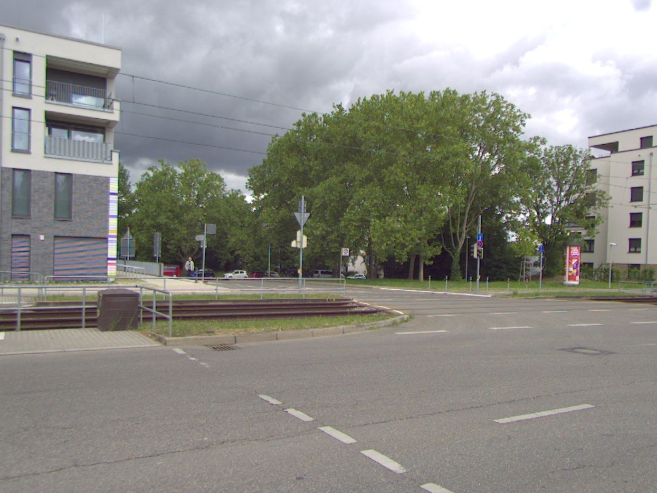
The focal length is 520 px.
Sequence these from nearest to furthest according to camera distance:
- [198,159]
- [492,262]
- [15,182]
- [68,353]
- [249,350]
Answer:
[68,353] < [249,350] < [15,182] < [492,262] < [198,159]

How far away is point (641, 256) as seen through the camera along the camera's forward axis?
60.9m

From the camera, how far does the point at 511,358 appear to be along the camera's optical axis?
8577mm

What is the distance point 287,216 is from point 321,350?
49.8 m

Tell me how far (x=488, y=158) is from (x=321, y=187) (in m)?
21.4

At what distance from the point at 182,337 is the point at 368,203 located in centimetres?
3550

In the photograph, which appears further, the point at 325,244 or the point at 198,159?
the point at 198,159

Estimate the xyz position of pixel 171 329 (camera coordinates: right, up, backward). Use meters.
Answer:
(-3.04, -1.54, -9.89)

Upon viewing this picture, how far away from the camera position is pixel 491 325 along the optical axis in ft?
42.6

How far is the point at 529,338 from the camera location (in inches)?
432

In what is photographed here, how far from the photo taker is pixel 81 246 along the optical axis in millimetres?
29075

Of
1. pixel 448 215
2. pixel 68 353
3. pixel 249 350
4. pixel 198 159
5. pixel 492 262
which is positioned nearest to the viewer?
pixel 68 353

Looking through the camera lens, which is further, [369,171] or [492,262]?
[492,262]

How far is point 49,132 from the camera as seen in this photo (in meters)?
28.0

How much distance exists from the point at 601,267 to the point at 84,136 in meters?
54.9

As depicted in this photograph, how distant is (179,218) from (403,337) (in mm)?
72316

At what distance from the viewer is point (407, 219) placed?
43.2m

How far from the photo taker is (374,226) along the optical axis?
41.8 m

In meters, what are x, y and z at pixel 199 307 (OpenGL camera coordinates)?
(-4.41, -1.99, -17.52)

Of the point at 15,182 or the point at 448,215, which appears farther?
the point at 448,215

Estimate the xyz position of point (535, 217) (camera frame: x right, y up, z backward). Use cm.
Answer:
(2187, 288, -5648)

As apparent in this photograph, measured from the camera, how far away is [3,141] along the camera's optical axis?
26770mm

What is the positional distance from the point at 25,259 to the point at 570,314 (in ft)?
86.6
